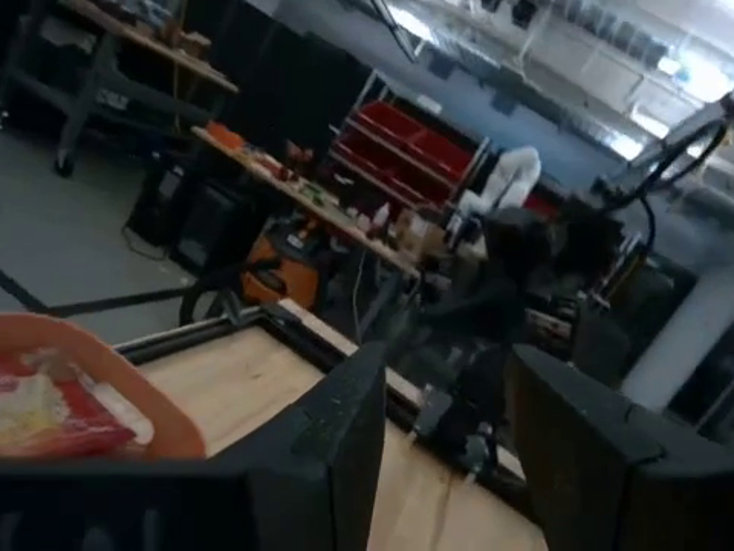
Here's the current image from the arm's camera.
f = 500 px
**Question:** How far does the arm still need to advance before the fingertips are even with the red popcorn packet? Roughly is fine.
**Answer:** 14 cm

**Question:** Would you say the end effector should go up or down, in its camera view, to point directly at the red popcorn packet?
**Answer:** down

**Question:** Operator check: the red popcorn packet left or right of TCP?
**Answer:** left

